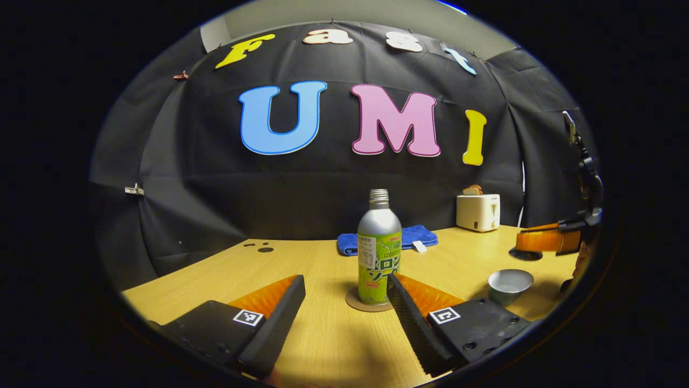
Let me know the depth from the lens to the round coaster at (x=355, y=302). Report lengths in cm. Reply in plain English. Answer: Depth: 22.4 centimeters.
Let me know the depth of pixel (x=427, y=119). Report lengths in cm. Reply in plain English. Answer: Depth: 53.0 centimeters.
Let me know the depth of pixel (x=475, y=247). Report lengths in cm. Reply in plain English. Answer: Depth: 40.0 centimeters.
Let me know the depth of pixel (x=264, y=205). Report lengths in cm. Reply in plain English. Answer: Depth: 54.6 centimeters.
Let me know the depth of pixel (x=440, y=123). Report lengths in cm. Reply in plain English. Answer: Depth: 54.4 centimeters.
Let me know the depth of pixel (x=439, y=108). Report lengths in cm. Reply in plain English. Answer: Depth: 53.0 centimeters.
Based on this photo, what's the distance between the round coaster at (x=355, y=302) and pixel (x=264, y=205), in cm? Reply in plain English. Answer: Around 46.1 centimeters.
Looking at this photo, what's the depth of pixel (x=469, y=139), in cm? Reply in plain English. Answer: Approximately 57.5 centimeters.
